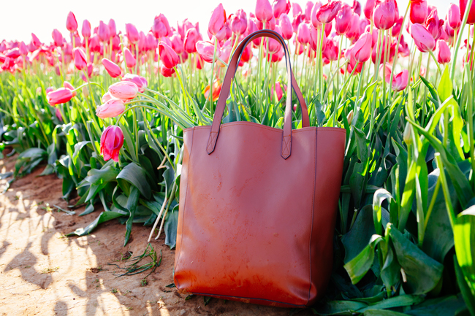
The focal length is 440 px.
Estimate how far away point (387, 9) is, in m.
0.93
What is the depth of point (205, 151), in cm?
86.2
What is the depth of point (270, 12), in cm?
110.9
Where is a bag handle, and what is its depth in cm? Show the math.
Pixel: (288, 101)
Opposite edges: (260, 30), (282, 157)
Apparent span = sqrt((282 - 260)**2 + (157 - 30)**2) = 129 px
Actual span ~ 25.1 cm
Distance = focal length * actual span / apparent span = 440 * 25.1 / 129 = 85.6 cm
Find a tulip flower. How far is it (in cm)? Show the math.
Pixel: (111, 142)
Opposite edges: (109, 159), (114, 125)
Apparent span = sqrt((114 - 109)**2 + (159 - 125)**2) = 34 px
Actual span ~ 8.0 cm
Distance = focal length * actual span / apparent span = 440 * 8.0 / 34 = 103.5 cm
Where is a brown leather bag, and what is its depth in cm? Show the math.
Pixel: (257, 205)
Opposite edges: (248, 301), (275, 32)
Apparent span = sqrt((275 - 248)**2 + (301 - 32)**2) = 270 px
Actual span ~ 50.6 cm
Distance = focal length * actual span / apparent span = 440 * 50.6 / 270 = 82.5 cm
